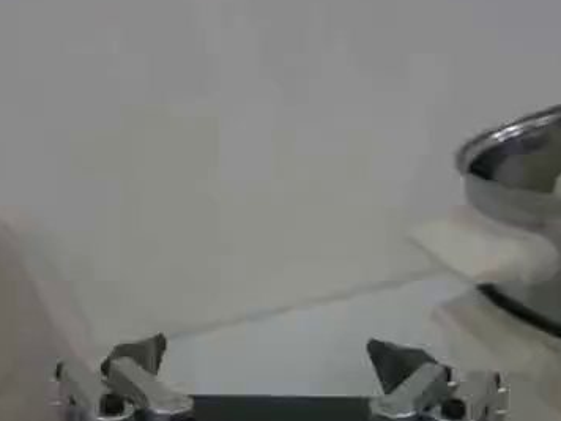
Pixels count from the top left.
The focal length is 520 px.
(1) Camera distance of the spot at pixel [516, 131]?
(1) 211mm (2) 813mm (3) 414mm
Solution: 3
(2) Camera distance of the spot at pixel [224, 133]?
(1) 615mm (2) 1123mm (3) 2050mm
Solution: 1
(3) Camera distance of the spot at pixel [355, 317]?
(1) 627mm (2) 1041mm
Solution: 1
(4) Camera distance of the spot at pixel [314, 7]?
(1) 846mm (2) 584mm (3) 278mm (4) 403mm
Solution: 2
